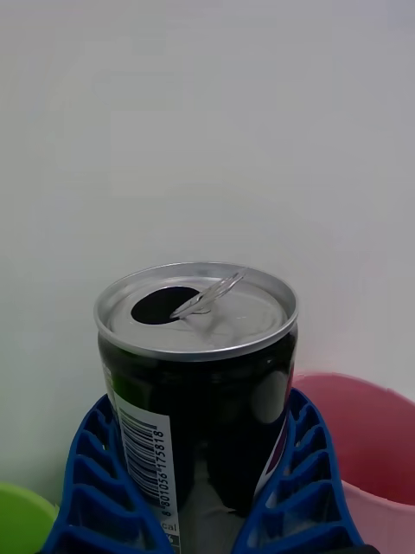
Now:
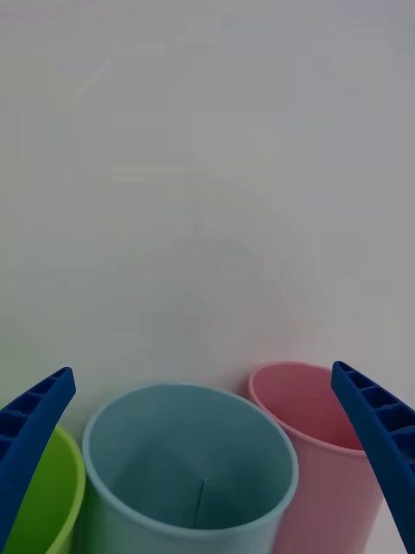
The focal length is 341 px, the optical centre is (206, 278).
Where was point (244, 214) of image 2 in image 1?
[268, 209]
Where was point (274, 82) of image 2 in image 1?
[308, 28]
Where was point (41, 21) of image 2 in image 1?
out of view
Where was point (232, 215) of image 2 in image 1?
[253, 212]
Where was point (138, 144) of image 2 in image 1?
[128, 126]
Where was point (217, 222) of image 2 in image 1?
[235, 222]
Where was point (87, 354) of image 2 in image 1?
[80, 402]
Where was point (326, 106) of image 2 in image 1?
[372, 59]
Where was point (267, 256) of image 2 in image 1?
[295, 258]
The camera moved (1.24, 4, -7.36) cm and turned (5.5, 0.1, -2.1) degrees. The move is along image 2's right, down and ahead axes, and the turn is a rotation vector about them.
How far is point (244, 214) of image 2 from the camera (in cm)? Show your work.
Match in image 1: (268, 209)
Lens distortion: small
Corrected for the turn = (268, 209) rotated by (-5.5, -0.1, 2.1) degrees = (268, 245)
Parallax in y = 245 - 214 = 31 px
Pixels from centre = 245 - 278 = -33 px
Depth = (focal length · move down - pixels from centre · move ahead) / parallax = (341 · 4 - (-33) · (-7.36)) / 31 = (1364 - 242.88) / 31 = 1121.12 / 31 = 36.2 cm
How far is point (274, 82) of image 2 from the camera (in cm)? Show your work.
Match in image 1: (308, 28)
Lens distortion: small
Corrected for the turn = (308, 28) rotated by (-5.5, -0.1, 2.1) degrees = (309, 79)
Parallax in x = 309 - 274 = 35 px
Pixels from centre = 309 - 206 = 103 px
Depth = (focal length · move right - pixels from centre · move ahead) / parallax = (341 · 1.24 - 103 · (-7.36)) / 35 = (422.84 - (-758.08)) / 35 = 1180.92 / 35 = 33.7 cm
